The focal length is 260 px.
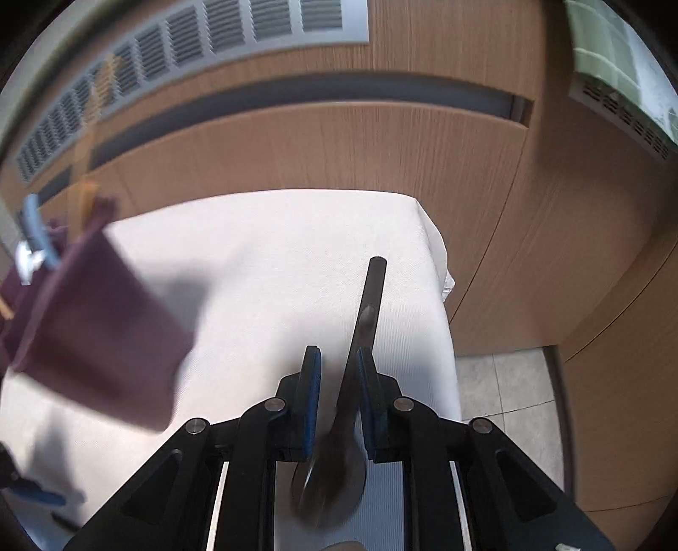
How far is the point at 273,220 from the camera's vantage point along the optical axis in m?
0.213

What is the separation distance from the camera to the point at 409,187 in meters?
0.232

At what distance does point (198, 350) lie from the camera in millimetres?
146

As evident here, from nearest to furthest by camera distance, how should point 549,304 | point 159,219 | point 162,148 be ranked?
point 162,148
point 159,219
point 549,304

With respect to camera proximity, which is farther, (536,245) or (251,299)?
(536,245)

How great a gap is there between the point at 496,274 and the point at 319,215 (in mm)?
264

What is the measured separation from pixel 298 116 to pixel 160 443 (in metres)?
0.259

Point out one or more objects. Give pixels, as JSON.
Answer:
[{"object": "caddy", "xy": [98, 326]}]

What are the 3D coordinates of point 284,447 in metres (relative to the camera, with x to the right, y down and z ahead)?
(-0.015, 0.045, 0.063)

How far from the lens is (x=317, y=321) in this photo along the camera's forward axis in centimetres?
15.5

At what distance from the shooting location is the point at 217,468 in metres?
0.057

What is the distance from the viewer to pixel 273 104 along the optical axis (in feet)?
0.589

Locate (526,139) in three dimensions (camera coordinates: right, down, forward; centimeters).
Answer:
(17.9, -14.1, 16.9)

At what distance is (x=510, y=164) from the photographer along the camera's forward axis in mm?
194

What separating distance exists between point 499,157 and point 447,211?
0.083 m

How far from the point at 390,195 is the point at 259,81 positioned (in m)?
0.159

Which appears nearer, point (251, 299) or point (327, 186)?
point (251, 299)

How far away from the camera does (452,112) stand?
168 mm
